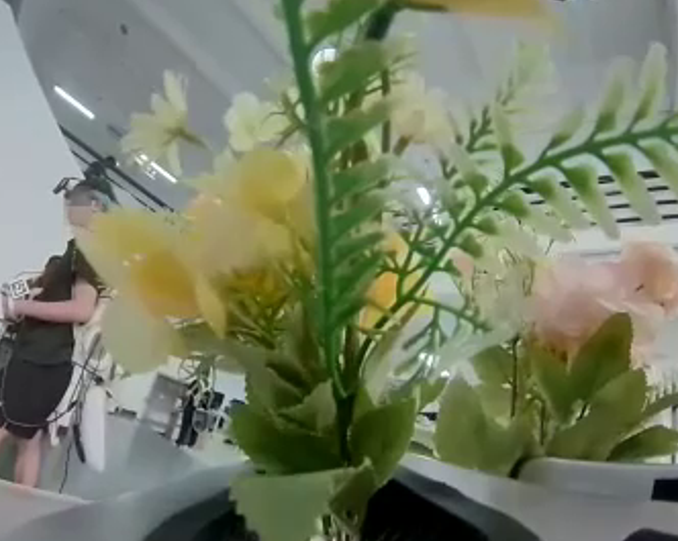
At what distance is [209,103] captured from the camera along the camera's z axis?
477.4cm

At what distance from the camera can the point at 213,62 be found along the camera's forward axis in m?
4.196

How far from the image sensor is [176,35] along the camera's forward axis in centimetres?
376.5

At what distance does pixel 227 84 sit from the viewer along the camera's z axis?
452.9 cm

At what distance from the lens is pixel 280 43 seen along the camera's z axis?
157.31 inches

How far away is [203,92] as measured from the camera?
4619mm

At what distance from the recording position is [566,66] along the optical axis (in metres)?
3.150

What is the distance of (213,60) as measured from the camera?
4.165m

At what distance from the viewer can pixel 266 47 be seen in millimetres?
4045
